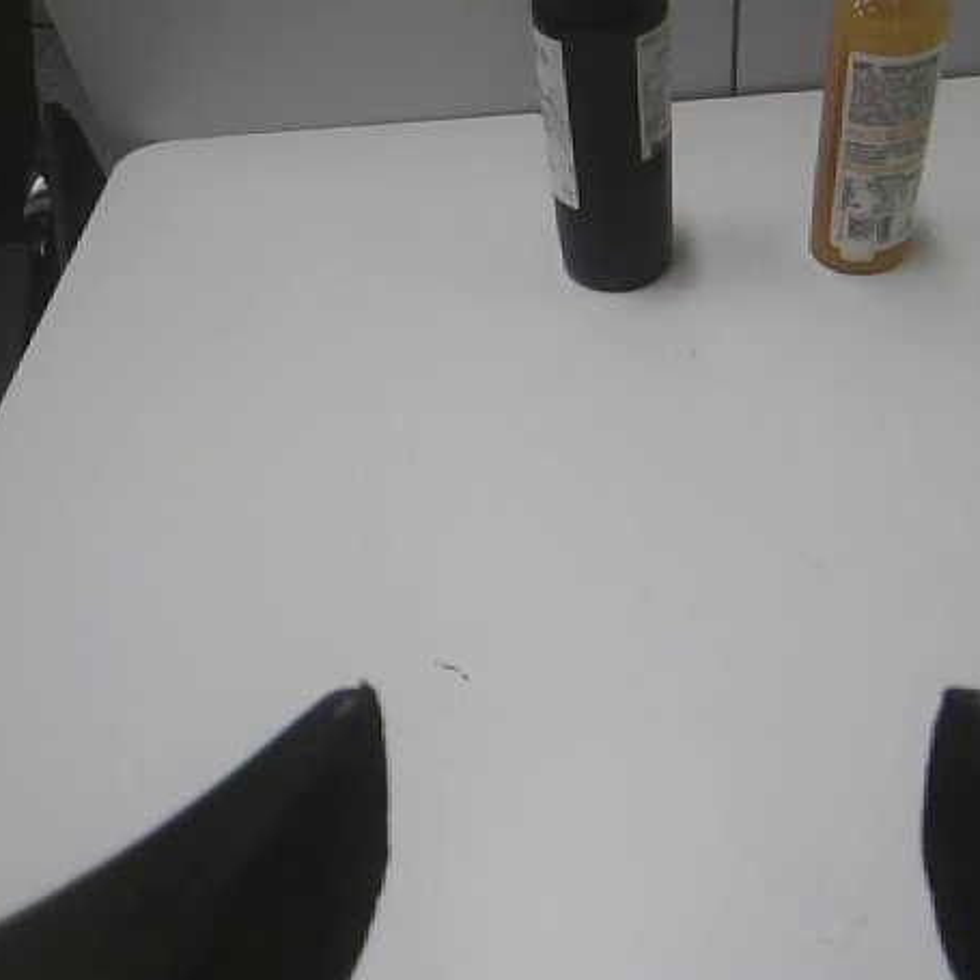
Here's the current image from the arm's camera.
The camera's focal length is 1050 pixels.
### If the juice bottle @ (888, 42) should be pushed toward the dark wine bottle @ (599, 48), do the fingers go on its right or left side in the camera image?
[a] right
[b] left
a

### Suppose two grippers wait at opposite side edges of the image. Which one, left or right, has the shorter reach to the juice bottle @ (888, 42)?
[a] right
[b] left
a

